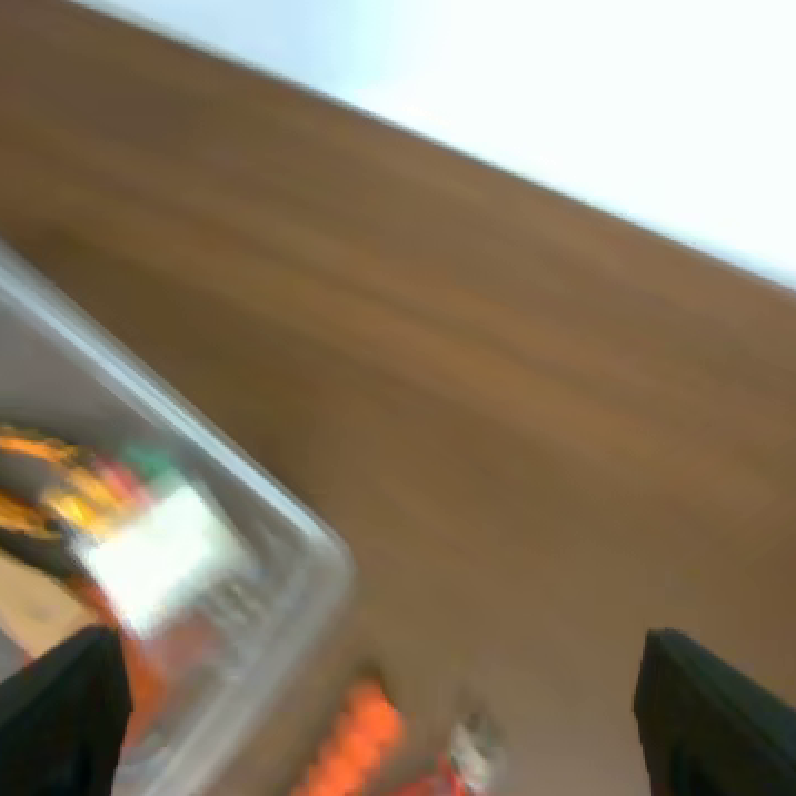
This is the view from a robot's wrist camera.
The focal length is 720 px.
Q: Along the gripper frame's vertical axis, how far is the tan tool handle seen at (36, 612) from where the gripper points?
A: Down 18.3cm.
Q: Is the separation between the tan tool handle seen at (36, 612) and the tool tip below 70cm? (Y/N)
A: Y.
